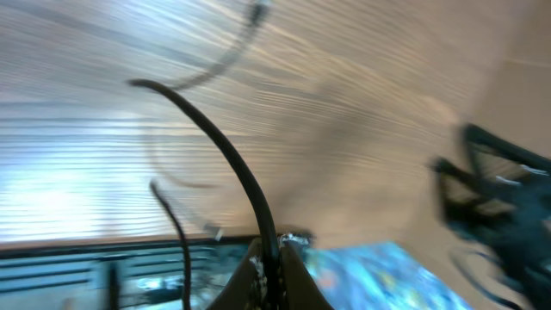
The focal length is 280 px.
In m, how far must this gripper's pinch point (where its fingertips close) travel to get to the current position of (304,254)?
0.576

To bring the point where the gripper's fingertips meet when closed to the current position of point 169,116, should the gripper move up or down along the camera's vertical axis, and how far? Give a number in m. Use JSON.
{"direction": "up", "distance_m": 0.086}

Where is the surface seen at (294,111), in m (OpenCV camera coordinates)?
(0.032, -0.075, 0.476)

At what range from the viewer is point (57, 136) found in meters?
0.325

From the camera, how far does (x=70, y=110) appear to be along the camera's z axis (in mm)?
320

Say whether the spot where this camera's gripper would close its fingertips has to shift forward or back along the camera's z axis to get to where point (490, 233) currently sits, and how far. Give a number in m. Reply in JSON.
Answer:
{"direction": "forward", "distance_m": 0.162}

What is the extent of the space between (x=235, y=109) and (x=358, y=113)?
0.260 meters

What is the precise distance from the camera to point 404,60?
1.814 feet

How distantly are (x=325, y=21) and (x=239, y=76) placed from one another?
0.533 feet

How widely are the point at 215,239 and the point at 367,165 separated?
1.212 ft

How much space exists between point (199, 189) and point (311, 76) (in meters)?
0.259

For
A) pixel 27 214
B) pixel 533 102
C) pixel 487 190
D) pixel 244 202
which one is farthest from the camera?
pixel 533 102

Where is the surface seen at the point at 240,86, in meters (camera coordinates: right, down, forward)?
(-0.052, -0.101, 0.410)

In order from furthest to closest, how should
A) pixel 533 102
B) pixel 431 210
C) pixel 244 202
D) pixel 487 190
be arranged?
pixel 431 210
pixel 533 102
pixel 244 202
pixel 487 190

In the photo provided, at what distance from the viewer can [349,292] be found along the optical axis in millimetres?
1040

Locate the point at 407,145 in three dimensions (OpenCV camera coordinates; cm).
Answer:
(32.4, -2.4, 68.8)

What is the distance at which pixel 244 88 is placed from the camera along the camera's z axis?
413 millimetres

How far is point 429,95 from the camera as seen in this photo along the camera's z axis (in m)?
0.643

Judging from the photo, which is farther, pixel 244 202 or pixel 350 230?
pixel 350 230

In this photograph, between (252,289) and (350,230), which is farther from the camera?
(350,230)

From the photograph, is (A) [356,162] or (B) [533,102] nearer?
(A) [356,162]

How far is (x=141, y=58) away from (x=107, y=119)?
0.087 m

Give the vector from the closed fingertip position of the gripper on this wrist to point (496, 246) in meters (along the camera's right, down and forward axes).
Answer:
(0.205, 0.051, 0.161)

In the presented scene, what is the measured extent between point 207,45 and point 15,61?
0.653 feet

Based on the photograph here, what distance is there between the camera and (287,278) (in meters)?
0.067

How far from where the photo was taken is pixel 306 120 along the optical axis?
49.6 centimetres

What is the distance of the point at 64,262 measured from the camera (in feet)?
1.257
